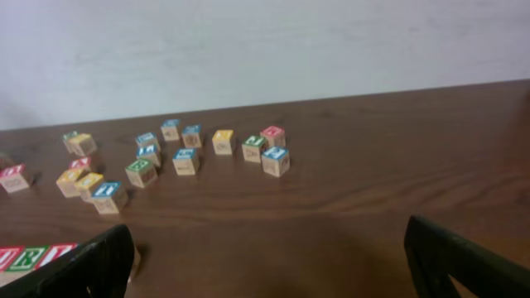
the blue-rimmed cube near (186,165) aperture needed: 38 mm
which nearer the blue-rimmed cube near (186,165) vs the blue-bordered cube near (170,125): the blue-rimmed cube
